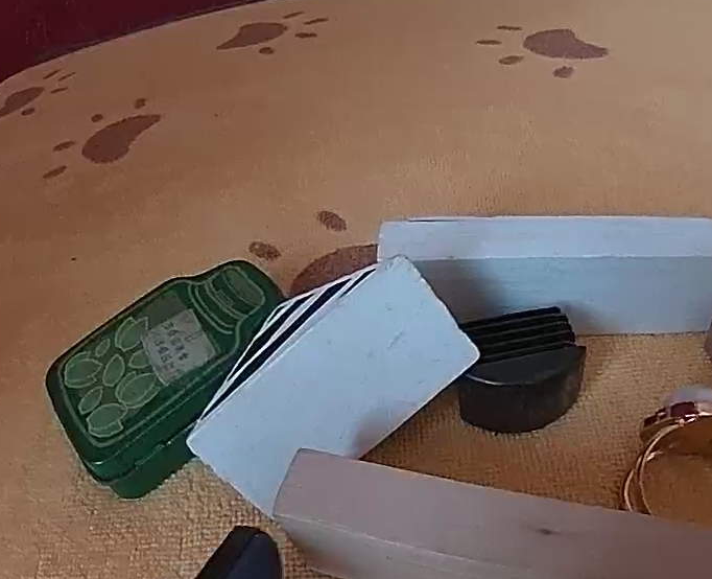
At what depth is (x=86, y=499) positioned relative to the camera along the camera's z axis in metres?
0.149

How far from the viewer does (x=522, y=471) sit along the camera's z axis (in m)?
0.135

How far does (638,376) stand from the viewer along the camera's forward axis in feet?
0.487

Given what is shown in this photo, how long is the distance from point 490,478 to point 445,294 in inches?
1.74

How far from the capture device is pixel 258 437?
12.9cm

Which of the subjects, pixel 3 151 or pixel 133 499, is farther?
pixel 3 151

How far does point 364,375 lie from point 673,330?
8.6 cm

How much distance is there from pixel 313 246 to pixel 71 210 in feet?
0.389

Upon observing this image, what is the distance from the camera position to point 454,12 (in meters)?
0.345

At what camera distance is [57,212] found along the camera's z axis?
0.826 ft

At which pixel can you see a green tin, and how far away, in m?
(155, 367), 0.151 m

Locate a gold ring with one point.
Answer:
[701, 471]

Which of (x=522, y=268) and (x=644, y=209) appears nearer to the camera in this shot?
(x=522, y=268)

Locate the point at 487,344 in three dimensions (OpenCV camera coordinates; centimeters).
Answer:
(2.9, 1.2, 13.9)

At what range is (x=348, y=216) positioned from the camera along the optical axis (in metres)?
0.212

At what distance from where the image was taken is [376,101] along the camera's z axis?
0.270 m

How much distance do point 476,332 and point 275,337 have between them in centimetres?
4.5

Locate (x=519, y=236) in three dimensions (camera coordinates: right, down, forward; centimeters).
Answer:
(3.8, -1.3, 14.7)

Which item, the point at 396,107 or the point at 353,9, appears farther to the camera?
the point at 353,9
